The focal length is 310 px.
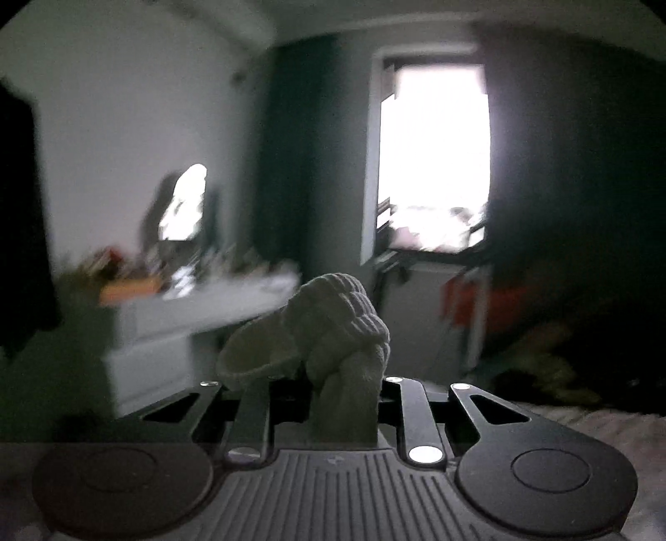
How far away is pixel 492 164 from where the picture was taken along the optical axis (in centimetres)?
141.3

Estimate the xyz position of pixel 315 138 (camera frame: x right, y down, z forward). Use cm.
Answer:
(-16.0, -97.0, 185.8)

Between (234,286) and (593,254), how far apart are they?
6.208ft

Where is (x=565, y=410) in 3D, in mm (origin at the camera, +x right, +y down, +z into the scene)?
(525, 287, 536)

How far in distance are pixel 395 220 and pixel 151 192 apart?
4.771 feet

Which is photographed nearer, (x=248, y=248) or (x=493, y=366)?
(x=493, y=366)

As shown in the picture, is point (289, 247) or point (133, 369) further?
point (289, 247)

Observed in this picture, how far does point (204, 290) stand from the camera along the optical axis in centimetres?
122.2

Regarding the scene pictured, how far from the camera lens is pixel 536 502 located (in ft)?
0.12

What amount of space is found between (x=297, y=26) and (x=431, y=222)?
1.78m

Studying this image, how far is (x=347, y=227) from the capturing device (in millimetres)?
1900

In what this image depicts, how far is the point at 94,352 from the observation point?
791mm

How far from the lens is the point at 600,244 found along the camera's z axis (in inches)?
48.71

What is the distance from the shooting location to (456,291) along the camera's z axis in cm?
127.7

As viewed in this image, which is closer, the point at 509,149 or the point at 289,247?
the point at 509,149

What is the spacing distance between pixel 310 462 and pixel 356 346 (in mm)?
44

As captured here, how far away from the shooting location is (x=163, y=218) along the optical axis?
1.39m
